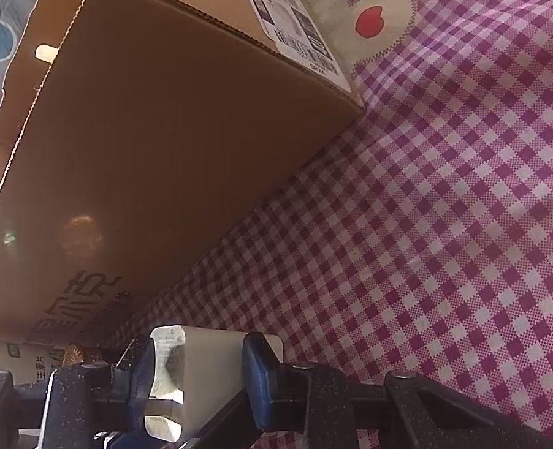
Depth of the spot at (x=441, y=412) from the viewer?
It's about 78 mm away.
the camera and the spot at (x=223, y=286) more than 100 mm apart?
Yes.
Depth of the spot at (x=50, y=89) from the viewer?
It's 119 mm away.
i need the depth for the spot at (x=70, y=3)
About 277 mm from the camera.
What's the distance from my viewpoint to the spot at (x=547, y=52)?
About 108 mm.
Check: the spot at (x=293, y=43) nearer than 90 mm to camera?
No.
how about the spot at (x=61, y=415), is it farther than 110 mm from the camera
No.
